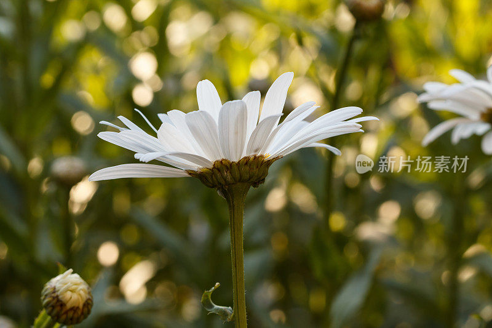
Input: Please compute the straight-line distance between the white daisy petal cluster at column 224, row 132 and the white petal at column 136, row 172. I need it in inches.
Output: 0.9 inches
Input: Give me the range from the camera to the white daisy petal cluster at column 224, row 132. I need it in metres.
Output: Roughly 0.186 metres from the viewpoint.
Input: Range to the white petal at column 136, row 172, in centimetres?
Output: Looks like 19.1 centimetres.
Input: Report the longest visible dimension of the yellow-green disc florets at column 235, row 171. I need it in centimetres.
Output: I'd guess 2.2 centimetres.
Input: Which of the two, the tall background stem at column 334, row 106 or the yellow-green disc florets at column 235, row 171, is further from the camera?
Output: The tall background stem is further away.
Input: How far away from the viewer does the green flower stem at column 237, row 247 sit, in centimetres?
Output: It's 18.7 centimetres away.
